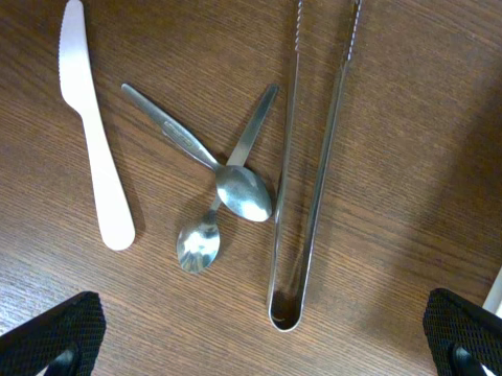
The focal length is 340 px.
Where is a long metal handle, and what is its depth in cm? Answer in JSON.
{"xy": [174, 130], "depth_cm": 22.9}
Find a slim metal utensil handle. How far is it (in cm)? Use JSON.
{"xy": [288, 322], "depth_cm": 23.1}
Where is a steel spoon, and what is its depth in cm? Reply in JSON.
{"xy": [241, 187], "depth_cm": 22.1}
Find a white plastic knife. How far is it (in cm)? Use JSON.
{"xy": [78, 93], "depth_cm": 22.7}
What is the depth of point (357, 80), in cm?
23.8
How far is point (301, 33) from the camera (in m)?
0.237
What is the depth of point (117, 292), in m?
0.227
